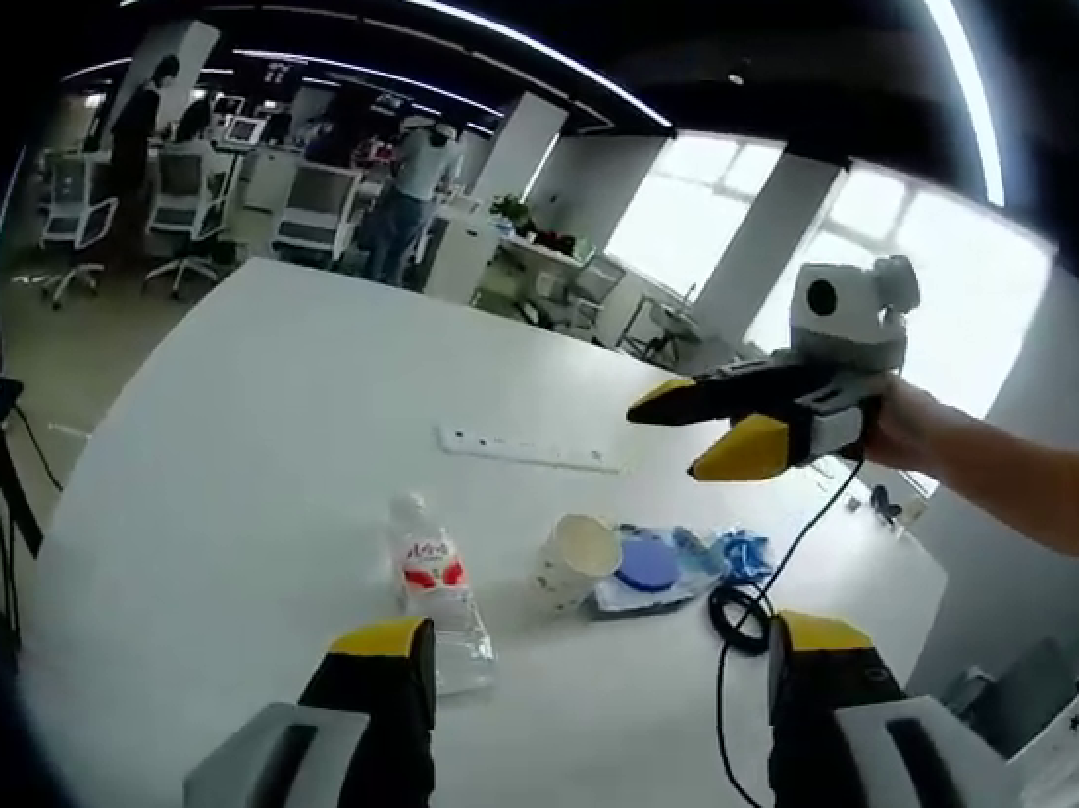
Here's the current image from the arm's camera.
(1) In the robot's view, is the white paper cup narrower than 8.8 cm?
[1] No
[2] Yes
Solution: [2]
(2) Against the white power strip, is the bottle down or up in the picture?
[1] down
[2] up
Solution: [1]
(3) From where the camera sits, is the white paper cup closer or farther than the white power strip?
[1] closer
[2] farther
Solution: [1]
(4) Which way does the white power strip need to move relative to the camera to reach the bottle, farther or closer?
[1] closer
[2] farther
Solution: [1]
